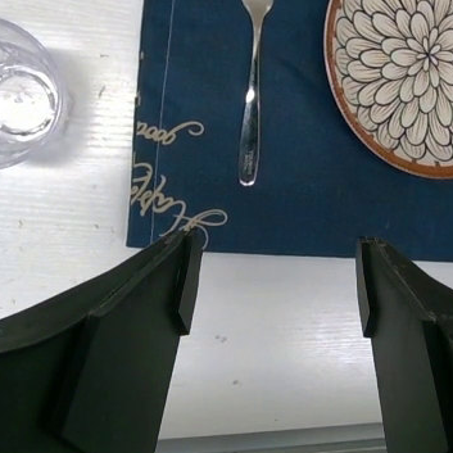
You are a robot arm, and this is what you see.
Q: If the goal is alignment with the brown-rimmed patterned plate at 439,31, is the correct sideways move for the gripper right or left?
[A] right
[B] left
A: A
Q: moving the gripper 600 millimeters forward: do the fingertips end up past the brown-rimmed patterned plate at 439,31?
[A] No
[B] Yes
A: B
